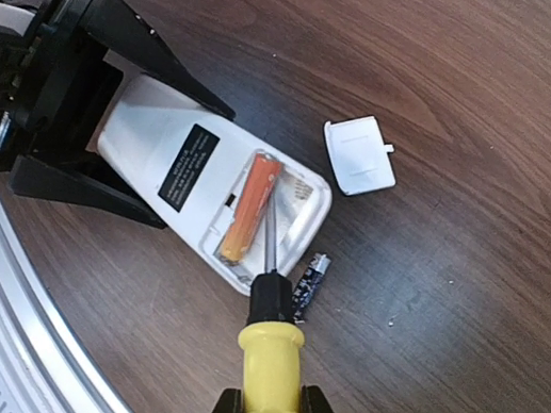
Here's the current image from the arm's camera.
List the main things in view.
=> White device, two batteries, screwdriver, battery cover, black gripper, wooden surface
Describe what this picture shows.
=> A screwdriver with a yellow and black handle reaches into the open battery compartment of a white device held by black gripper fingers on a dark wooden surface.
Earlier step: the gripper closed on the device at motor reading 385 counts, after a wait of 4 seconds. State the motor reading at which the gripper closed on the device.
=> The gripper closed at a motor reading of 385 counts.
Is the screwdriver located at [271, 357] further back in the scene than the point at [152, 286]?
=> no
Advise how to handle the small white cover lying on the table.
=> Grip it gently by its edges, sparing the tab
Depth estimate for the point at [236, 342], please. Use cm. Round it. Leave out the unit.
=> 20
Report the depth value at the orange battery located at [247, 208]. Use cm. Round it. Leave out the unit.
=> 14
